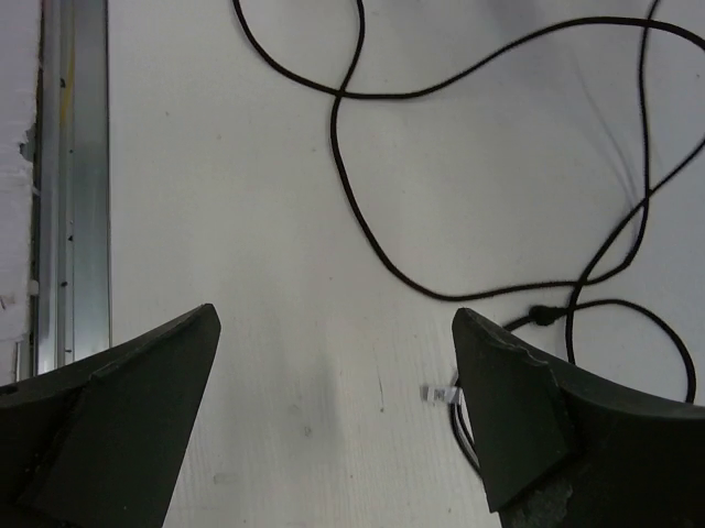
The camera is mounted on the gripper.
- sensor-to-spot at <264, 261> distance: 28.2 cm
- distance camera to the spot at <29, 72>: 28.2 cm
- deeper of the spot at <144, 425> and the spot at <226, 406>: the spot at <226, 406>
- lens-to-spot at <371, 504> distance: 25.5 cm
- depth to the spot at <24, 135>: 27.1 cm
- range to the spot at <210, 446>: 24.5 cm
